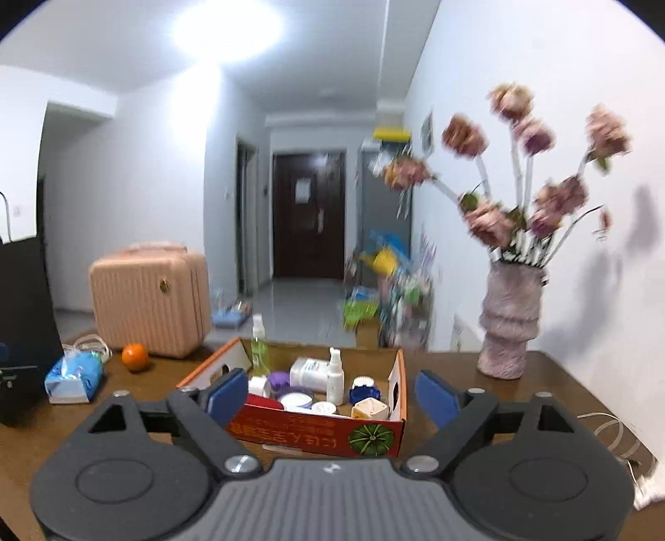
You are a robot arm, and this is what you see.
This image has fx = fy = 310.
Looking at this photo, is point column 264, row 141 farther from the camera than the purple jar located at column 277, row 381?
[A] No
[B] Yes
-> B
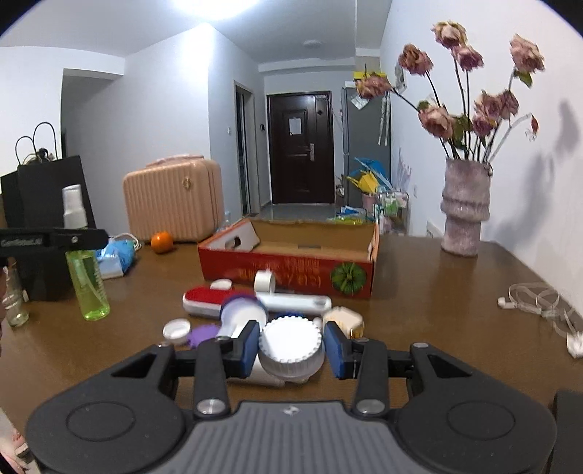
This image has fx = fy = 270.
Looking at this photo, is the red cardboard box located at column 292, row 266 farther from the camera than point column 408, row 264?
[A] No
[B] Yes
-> A
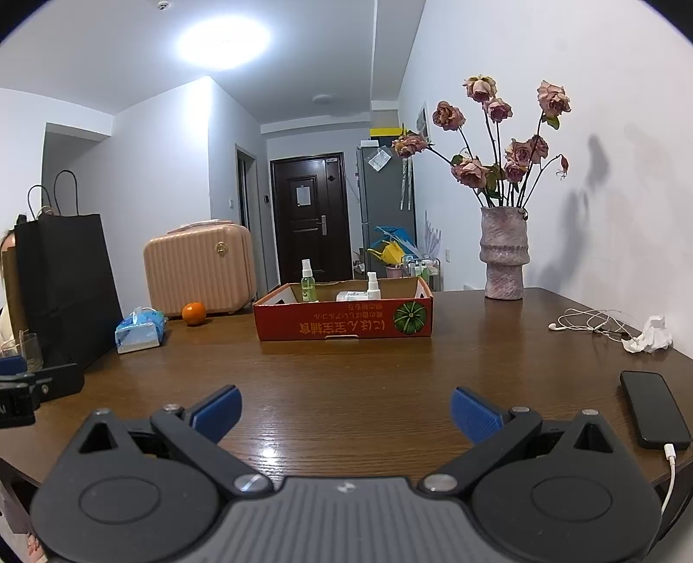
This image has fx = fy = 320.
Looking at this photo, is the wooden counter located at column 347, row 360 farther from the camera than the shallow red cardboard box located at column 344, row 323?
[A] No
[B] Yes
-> A
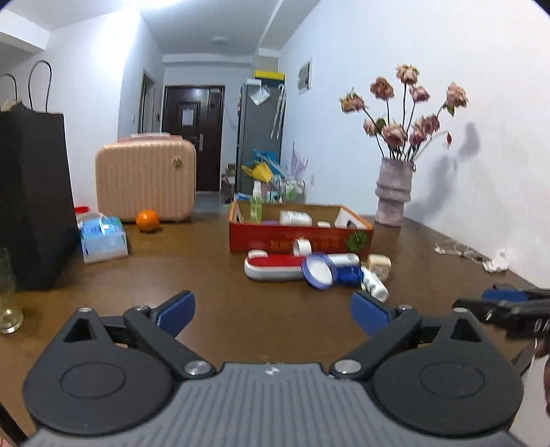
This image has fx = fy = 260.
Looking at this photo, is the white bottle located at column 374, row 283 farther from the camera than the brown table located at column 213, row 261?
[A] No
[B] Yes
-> A
